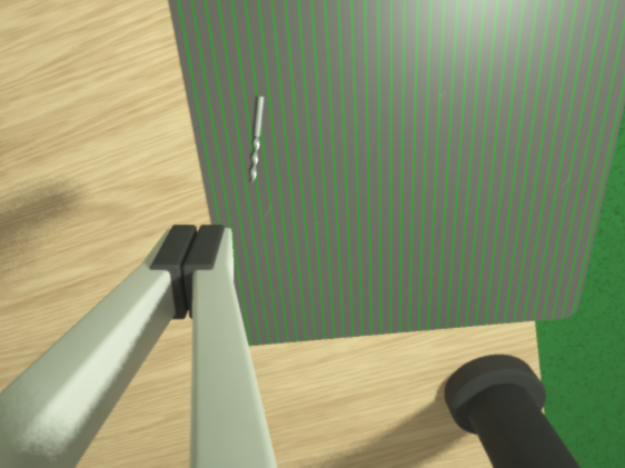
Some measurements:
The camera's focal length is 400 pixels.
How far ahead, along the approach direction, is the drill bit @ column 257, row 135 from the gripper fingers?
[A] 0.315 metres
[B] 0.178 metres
B
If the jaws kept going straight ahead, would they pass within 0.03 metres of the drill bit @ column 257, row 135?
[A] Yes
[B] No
A
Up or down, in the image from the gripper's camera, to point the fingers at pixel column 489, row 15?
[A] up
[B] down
A
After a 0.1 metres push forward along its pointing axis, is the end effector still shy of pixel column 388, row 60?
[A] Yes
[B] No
A
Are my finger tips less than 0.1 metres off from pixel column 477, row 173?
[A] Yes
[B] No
B
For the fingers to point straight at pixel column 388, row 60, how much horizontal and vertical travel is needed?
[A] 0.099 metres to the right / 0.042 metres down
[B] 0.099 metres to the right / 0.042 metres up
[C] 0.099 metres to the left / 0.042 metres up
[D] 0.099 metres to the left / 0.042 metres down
B
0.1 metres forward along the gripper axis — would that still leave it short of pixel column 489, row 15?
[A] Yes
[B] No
A
